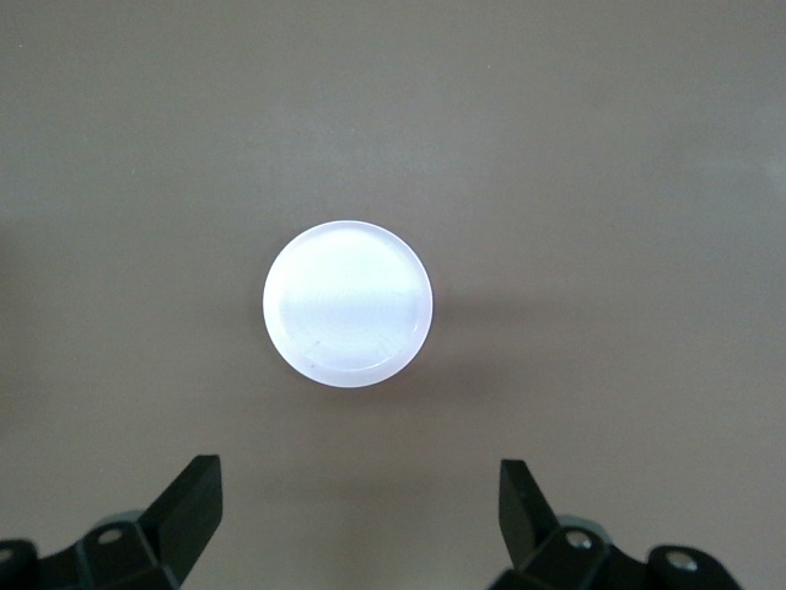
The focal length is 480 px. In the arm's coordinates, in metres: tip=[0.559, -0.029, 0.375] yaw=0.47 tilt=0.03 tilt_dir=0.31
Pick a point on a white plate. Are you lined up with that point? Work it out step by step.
White plate: pixel (349, 305)
Going straight down, the gripper lands at: (375, 310)
Gap right in the image ≈ -0.028 m
Gap up in the image ≈ 0.006 m
Image right, in the arm's axes = (cos(yaw), sin(yaw)) = (cos(0.47), sin(0.47)) = (0.892, 0.453)
Image up, in the arm's axes = (-sin(yaw), cos(yaw)) = (-0.453, 0.892)
Move = gap right × image right + gap up × image up = -0.028 × (0.892, 0.453) + 0.006 × (-0.453, 0.892) = (-0.028, -0.007) m
Goal = tip + move = (0.559, -0.029) + (-0.028, -0.007) = (0.531, -0.036) m
Distance to move = √((-0.028)² + (-0.007)²) = 0.029 m
Lined up (within 0.02 m)? 0.029 ≥ 0.02, so no
